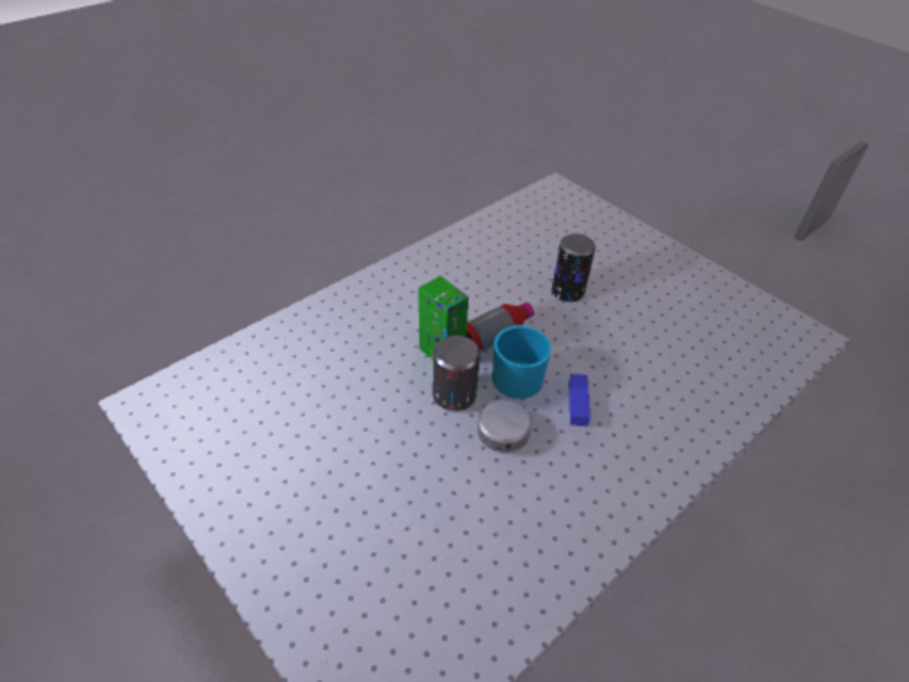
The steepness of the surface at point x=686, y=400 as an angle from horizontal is 0 deg.
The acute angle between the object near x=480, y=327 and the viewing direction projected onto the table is 52 deg.
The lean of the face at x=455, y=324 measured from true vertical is 0 deg.
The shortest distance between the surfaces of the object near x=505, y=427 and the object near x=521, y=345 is 1.2 inches.
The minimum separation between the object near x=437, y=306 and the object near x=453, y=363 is 0.8 inches.
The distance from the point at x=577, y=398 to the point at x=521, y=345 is 5.3 inches.
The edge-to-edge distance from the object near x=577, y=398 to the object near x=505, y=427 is 2.7 inches.
